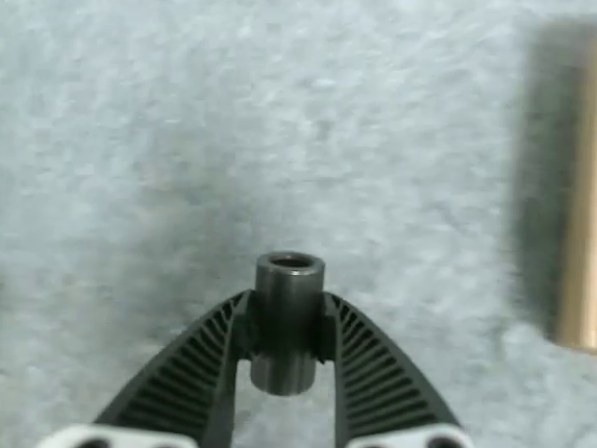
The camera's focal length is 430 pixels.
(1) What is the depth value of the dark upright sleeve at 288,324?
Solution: 12.2 cm
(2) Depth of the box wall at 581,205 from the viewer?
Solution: 18.7 cm
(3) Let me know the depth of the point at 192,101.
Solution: 28.7 cm
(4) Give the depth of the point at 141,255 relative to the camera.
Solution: 26.8 cm
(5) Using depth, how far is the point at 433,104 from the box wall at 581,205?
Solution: 9.3 cm
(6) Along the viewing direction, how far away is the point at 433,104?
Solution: 24.0 cm
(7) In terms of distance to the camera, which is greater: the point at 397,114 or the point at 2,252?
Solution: the point at 2,252
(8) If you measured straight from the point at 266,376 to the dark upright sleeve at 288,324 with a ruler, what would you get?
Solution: 1.8 cm
